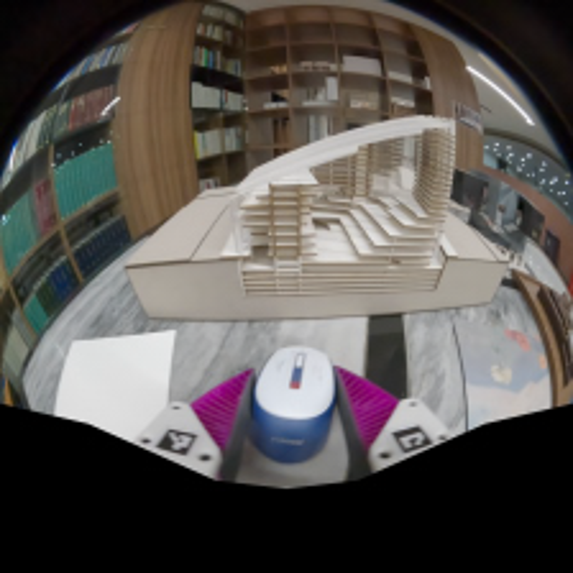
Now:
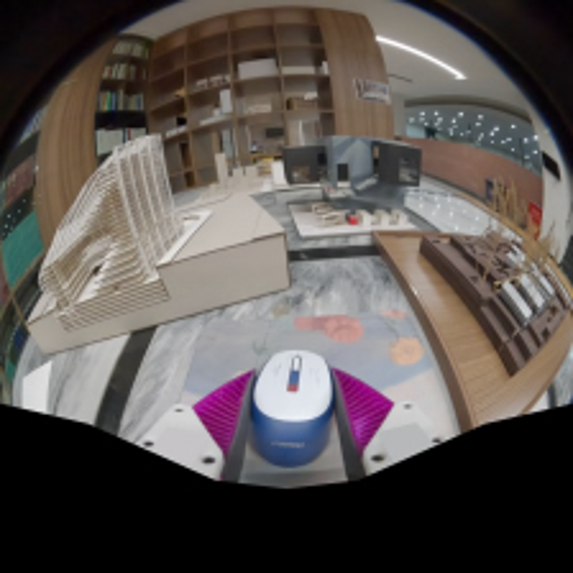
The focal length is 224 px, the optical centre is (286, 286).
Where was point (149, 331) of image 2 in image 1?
[394, 318]
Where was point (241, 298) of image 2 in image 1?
[470, 303]
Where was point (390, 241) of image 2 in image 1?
[522, 281]
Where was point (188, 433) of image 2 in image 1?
on the gripper
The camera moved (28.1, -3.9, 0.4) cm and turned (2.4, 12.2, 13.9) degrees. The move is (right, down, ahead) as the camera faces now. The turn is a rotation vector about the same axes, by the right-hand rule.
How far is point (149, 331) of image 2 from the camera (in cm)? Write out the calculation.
Match in image 1: (394, 318)
Lens distortion: too large to triangulate
Estimated depth ≈ 27.1 cm
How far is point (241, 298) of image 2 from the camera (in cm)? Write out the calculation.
Match in image 1: (470, 303)
Lens distortion: too large to triangulate
Estimated depth ≈ 30.2 cm
